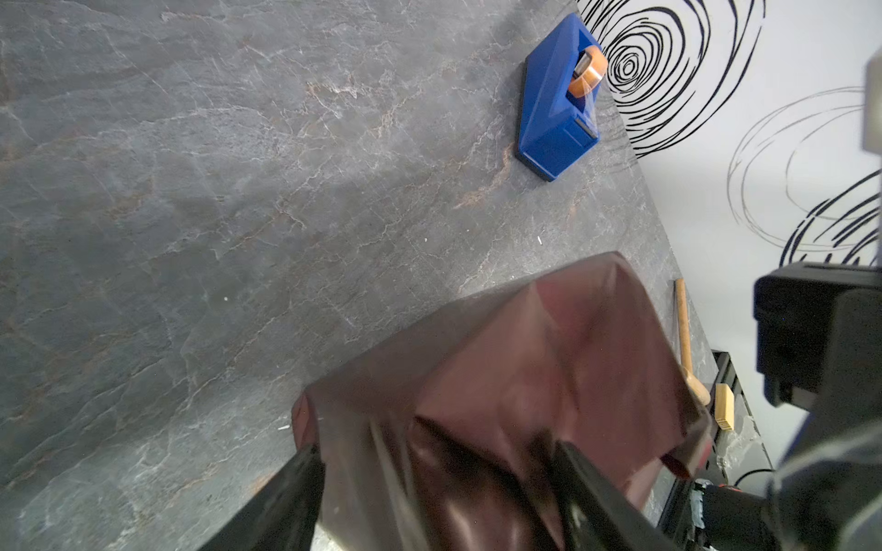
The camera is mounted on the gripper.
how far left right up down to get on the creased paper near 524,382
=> right by 0.027 m; up by 0.017 m
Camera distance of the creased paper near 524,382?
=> 0.097 m
